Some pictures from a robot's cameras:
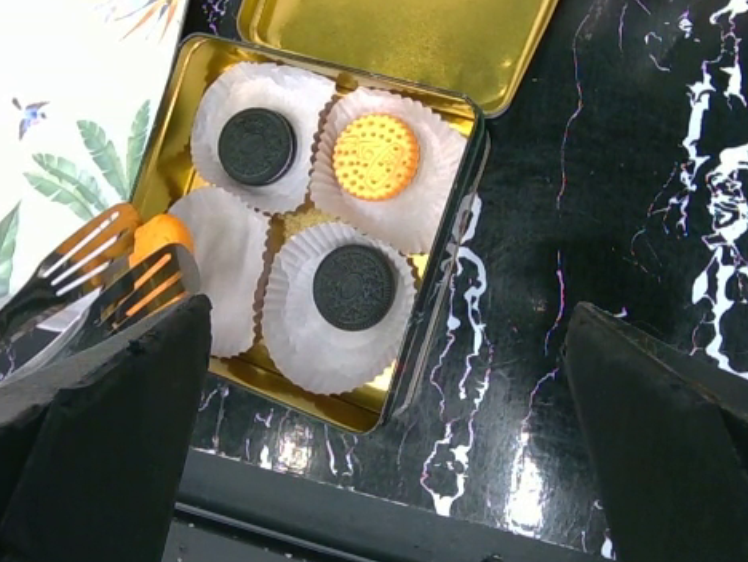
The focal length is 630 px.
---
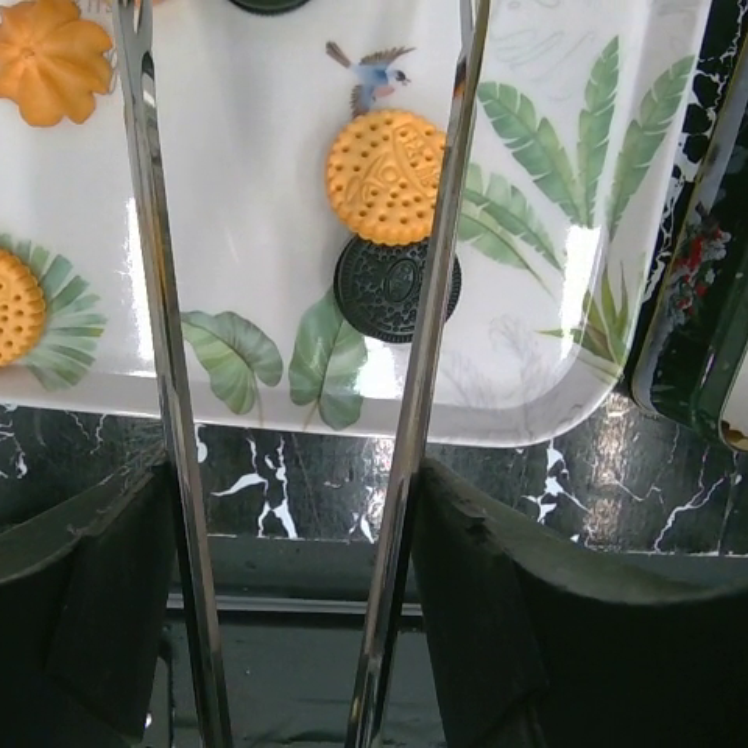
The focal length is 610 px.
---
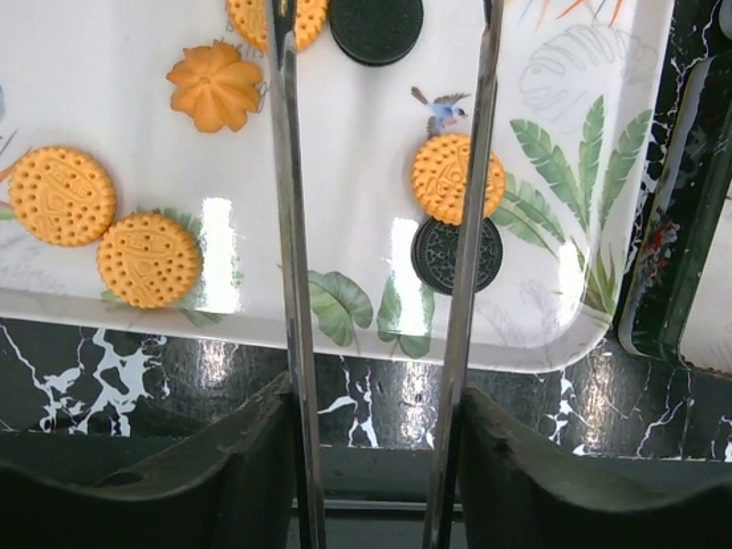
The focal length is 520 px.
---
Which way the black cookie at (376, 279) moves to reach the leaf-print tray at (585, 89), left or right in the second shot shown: right.
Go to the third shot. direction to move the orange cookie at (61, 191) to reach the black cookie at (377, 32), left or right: right
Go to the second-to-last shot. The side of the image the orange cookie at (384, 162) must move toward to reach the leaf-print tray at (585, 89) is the right.
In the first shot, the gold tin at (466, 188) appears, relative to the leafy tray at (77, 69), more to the right.
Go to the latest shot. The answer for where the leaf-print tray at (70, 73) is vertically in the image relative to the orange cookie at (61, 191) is up.
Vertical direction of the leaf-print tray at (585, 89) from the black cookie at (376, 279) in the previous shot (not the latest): up
